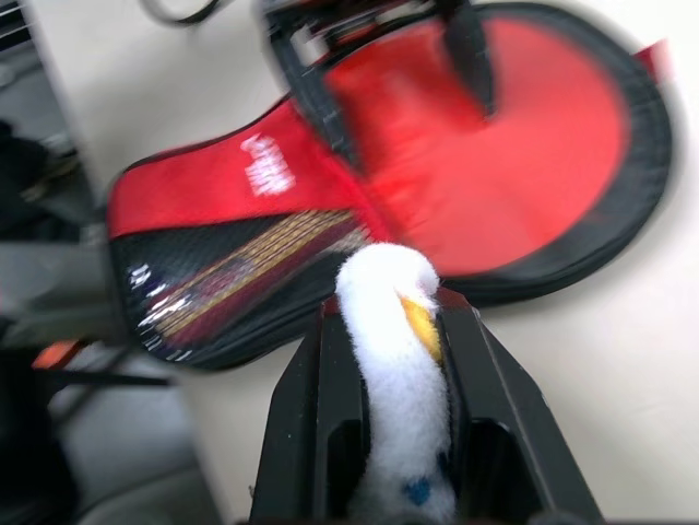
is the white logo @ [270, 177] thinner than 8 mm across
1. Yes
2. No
2
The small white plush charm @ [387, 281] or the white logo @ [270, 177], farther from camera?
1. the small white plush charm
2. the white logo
2
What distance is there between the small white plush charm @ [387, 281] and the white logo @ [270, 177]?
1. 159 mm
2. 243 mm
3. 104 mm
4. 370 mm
1
